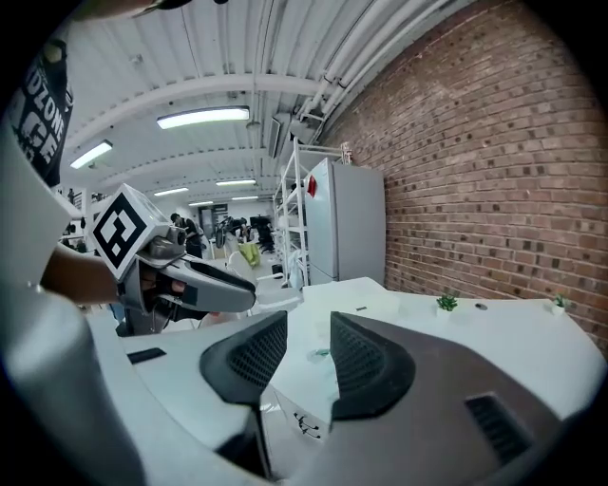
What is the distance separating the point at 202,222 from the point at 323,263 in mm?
4498

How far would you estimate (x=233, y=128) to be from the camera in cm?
208.9

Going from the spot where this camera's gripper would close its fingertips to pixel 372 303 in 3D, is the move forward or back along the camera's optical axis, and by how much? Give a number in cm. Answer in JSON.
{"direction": "forward", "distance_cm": 34.2}

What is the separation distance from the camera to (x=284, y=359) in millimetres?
318

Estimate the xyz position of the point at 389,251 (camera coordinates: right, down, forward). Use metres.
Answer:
(0.762, 0.100, 1.217)

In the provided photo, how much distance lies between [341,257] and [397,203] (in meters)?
0.669

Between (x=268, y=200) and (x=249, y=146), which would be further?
(x=268, y=200)

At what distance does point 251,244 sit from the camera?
3.539 meters

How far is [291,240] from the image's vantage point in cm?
236.0

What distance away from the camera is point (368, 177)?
3.455 feet

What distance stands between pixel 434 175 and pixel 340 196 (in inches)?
26.89

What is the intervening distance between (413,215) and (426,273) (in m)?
0.448

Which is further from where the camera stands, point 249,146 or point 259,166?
point 259,166

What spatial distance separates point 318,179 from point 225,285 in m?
1.072

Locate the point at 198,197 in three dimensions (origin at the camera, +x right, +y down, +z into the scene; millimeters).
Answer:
(-3479, -1366, 3901)

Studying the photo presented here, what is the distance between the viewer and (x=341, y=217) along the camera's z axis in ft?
3.297

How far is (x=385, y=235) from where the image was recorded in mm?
1174

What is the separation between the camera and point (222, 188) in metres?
4.058

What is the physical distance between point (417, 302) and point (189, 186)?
5.711m

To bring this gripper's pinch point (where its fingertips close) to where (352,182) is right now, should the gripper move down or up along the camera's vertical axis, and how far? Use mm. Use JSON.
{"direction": "up", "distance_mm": 485}

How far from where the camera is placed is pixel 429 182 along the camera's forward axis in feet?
2.542

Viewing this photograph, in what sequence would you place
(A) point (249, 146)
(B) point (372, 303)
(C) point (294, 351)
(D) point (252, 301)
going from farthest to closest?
(A) point (249, 146), (B) point (372, 303), (C) point (294, 351), (D) point (252, 301)

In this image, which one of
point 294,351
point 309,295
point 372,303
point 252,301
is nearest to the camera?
point 252,301

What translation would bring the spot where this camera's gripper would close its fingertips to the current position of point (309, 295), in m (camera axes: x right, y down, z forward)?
(0.019, 0.165, 0.436)

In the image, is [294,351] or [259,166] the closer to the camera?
[294,351]

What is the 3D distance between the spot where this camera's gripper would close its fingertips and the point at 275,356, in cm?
3.9

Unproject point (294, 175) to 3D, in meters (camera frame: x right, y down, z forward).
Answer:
(-0.178, -0.957, 1.998)
